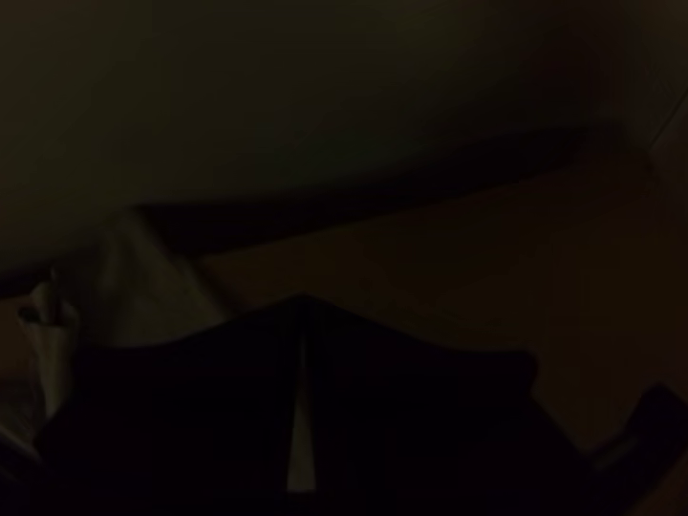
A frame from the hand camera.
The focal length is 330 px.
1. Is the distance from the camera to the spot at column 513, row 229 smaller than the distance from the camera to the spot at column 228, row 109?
No
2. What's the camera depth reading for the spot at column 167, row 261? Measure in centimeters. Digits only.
15.5
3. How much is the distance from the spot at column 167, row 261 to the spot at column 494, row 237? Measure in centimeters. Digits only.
17.2
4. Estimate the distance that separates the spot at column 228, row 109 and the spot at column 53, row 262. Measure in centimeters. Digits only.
17.6
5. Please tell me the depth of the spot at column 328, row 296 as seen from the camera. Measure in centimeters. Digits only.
15.1
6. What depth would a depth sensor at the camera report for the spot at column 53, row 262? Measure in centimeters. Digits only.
16.2
